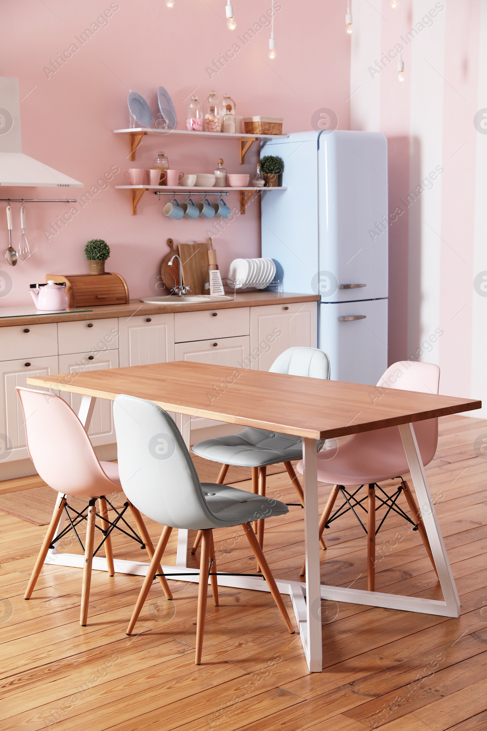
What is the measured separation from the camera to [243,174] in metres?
5.32

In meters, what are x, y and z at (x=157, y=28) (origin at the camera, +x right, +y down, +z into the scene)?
(-0.53, -2.08, 4.94)

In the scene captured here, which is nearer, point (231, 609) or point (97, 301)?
point (231, 609)

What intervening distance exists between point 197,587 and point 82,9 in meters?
3.46

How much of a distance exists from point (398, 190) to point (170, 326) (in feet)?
7.67

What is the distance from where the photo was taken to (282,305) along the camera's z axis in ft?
16.7

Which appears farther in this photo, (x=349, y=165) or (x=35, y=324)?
(x=349, y=165)

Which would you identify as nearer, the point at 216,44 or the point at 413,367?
the point at 413,367

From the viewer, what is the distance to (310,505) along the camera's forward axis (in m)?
2.16

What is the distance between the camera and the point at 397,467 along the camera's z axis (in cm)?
271

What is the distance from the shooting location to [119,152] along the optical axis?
485cm

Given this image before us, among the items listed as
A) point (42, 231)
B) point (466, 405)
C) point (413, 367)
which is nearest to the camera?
point (466, 405)

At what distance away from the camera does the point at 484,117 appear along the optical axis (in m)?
5.28

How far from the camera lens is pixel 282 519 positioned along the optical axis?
3482 millimetres

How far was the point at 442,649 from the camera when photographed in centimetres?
227

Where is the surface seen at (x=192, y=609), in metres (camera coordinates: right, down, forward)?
(-0.16, 0.78, 2.56)

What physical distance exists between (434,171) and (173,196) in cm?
188

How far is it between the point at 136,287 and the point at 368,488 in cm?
277

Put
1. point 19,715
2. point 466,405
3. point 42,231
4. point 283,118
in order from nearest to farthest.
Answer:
point 19,715
point 466,405
point 42,231
point 283,118

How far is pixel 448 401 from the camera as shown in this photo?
238 centimetres

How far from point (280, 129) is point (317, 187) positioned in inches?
20.8

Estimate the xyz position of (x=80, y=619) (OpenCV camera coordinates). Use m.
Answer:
(-0.51, 0.79, 2.49)

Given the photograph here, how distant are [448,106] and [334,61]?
1.02m
